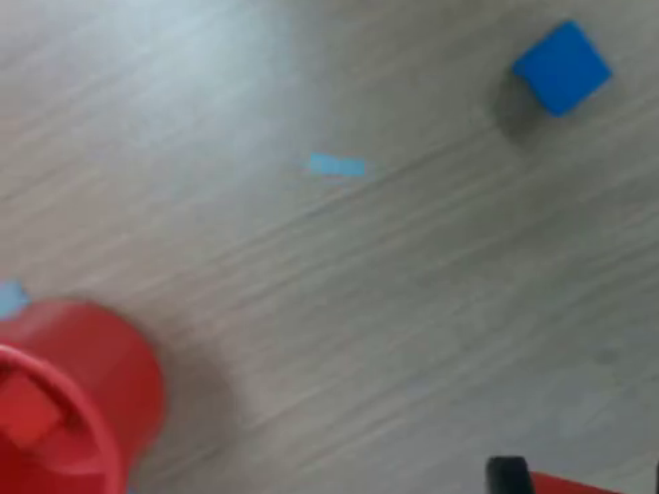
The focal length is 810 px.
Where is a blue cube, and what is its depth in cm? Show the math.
Position in the image: (564, 70)
Opposite edges: (535, 92), (593, 46)
Apparent span = sqrt((593 - 535)^2 + (92 - 46)^2) = 74 px
Physical span: about 2.6 cm
Depth = focal length * physical span / apparent span = 810 * 2.6 / 74 = 28.5 cm
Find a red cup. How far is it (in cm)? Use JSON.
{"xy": [82, 379], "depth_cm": 28.2}
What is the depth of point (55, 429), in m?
0.35
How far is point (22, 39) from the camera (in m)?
0.33
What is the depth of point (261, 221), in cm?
33.9
